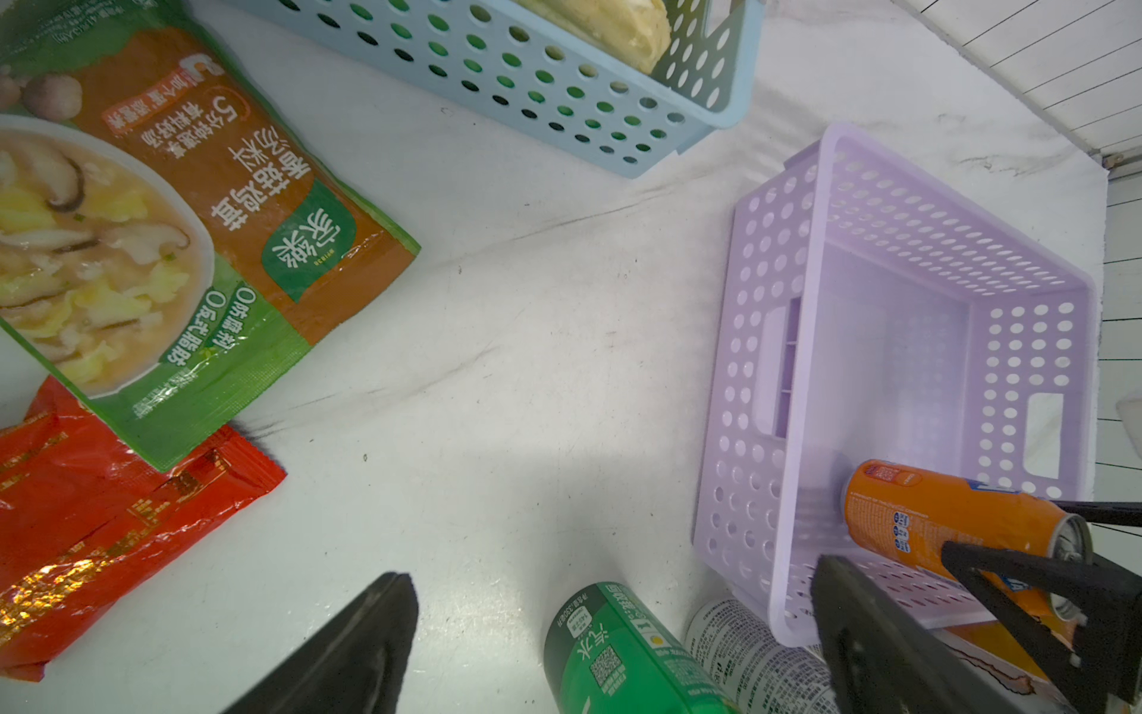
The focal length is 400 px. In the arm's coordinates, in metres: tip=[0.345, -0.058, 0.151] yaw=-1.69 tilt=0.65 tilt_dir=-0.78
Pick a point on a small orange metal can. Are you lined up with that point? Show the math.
Small orange metal can: at (939, 520)
Where the gripper would land if lowered vertically: (486, 465)
Gap right in the image ≈ 0.253 m
Gap up in the image ≈ -0.037 m
Image right, in the arm's axes = (cos(yaw), sin(yaw)) = (cos(-1.69), sin(-1.69)) = (-0.119, -0.993)
Image up, in the arm's axes = (-sin(yaw), cos(yaw)) = (0.993, -0.119)
Move = gap right · image right + gap up · image up = 0.253 · (-0.119, -0.993) + (-0.037) · (0.993, -0.119) = (-0.067, -0.247) m
Target = tip + move = (0.345, -0.058) + (-0.067, -0.247) = (0.278, -0.305) m
Length of the move = √((-0.067)² + (-0.247)²) = 0.256 m
Lined up (within 0.02 m)? 0.256 ≥ 0.02, so no
